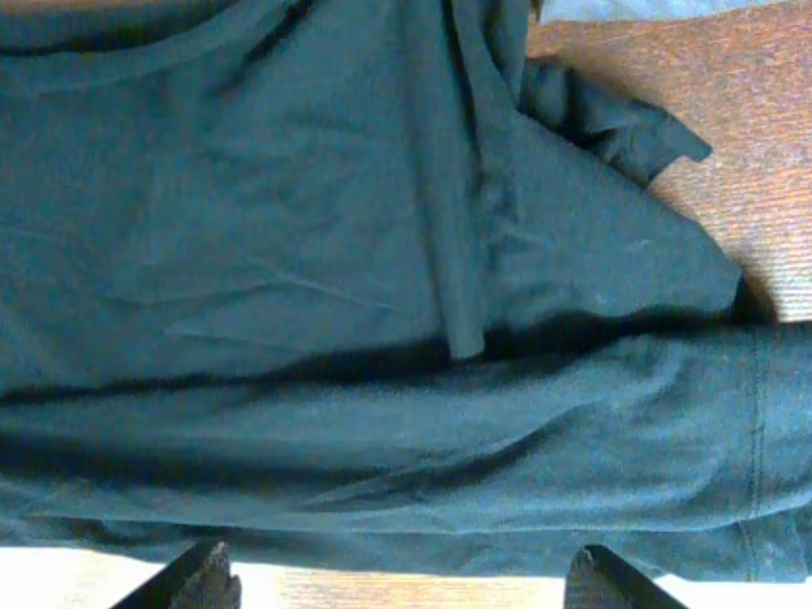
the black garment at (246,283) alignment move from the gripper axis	left: 78 millimeters; down: 32 millimeters
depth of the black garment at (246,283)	318 millimeters
